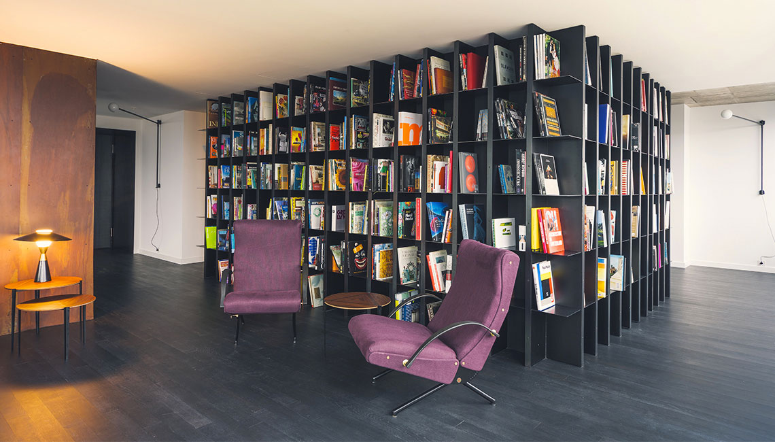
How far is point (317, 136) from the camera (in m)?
5.70
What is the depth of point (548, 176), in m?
3.85
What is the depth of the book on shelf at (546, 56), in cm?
379.7
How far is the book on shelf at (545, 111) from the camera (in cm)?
378.7
